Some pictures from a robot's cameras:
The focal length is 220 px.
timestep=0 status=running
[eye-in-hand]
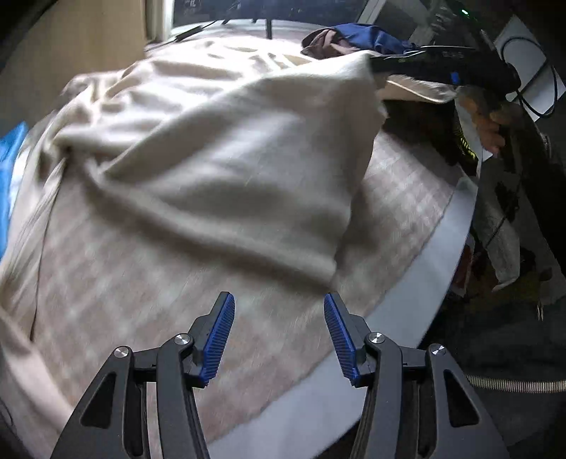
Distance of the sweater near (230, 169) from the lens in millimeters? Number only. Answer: 185
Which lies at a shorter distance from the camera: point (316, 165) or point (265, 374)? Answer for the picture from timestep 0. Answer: point (265, 374)
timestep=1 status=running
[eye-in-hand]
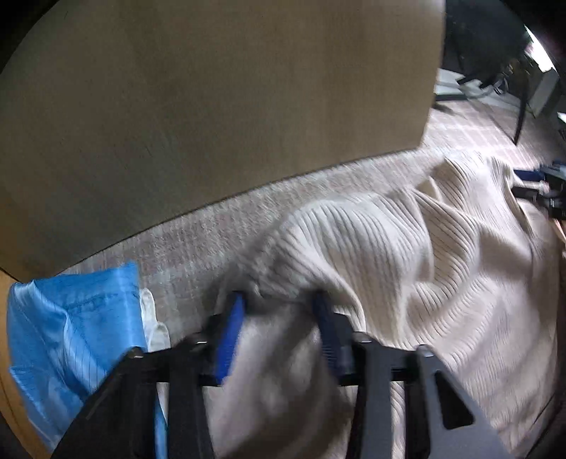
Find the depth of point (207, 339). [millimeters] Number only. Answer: 73
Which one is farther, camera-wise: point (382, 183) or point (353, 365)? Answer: point (382, 183)
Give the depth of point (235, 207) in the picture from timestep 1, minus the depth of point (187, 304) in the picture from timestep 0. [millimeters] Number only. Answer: 34
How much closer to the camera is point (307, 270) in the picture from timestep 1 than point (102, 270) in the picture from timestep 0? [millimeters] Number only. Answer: 46
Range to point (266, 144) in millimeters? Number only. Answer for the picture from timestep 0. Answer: 189
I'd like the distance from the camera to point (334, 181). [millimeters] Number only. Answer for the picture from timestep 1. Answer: 195
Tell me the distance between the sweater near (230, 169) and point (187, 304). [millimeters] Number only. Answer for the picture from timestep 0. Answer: 121
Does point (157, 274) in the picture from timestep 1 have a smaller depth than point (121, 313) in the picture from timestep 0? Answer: no
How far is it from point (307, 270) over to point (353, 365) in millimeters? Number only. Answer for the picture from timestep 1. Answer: 49
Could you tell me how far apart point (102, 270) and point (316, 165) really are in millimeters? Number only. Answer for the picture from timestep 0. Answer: 226
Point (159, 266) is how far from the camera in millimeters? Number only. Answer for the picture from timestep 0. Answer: 162
